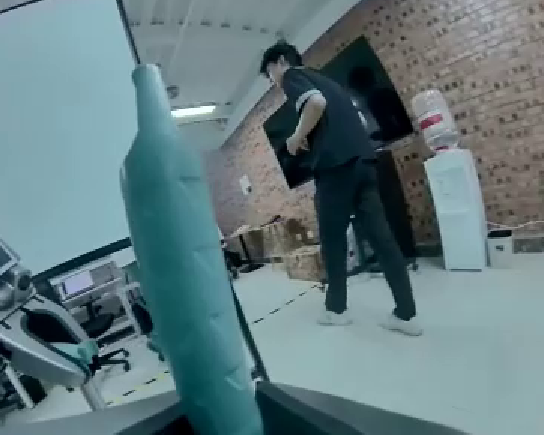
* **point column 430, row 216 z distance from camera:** 70.6 in.
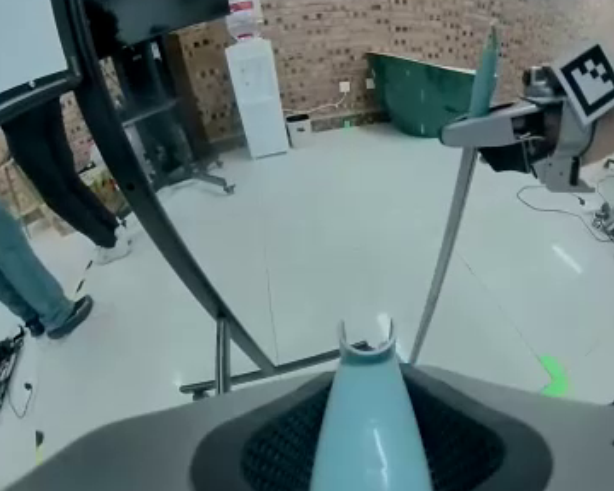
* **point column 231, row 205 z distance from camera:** 56.8 in.
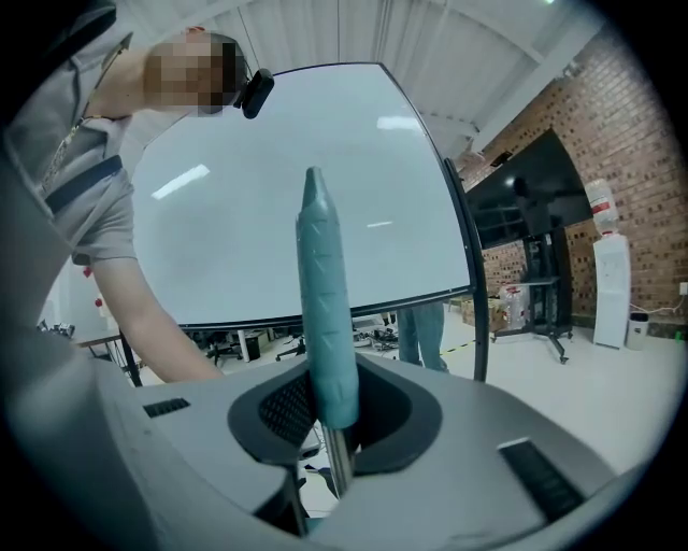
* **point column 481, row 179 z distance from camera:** 68.4 in.
